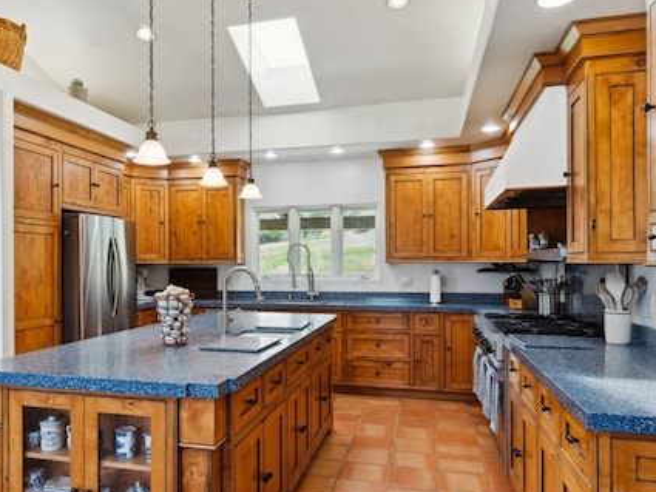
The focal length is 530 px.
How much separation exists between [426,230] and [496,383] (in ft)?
7.55

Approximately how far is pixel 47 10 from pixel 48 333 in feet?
8.26

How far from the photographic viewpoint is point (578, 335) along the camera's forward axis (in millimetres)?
3198

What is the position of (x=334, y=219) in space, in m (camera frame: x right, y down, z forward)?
(0.05, -0.29, 6.03)

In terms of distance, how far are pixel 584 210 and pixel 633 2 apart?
0.92 meters

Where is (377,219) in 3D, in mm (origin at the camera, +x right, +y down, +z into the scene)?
(521, -284, 5988)

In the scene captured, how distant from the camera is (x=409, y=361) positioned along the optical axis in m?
5.19

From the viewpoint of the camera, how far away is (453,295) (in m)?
5.78

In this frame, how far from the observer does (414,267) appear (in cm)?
586

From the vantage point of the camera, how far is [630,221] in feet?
8.67

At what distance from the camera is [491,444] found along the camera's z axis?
393 centimetres

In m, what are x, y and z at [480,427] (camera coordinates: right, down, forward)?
(1.20, 1.46, 4.35)

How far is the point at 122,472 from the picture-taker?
1890 millimetres

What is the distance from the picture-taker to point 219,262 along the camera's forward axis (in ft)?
19.2

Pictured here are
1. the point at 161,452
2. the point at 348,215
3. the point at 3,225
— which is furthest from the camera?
the point at 348,215

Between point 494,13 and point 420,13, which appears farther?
point 420,13

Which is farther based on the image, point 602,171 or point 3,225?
point 3,225

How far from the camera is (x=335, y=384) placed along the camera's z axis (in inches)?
208

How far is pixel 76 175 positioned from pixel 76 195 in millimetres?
167

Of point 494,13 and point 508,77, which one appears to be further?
point 508,77

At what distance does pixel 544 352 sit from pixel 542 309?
1.93 meters

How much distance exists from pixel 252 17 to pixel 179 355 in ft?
9.30

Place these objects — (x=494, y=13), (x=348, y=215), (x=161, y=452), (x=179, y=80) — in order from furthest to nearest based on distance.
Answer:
(x=348, y=215) > (x=179, y=80) > (x=494, y=13) > (x=161, y=452)
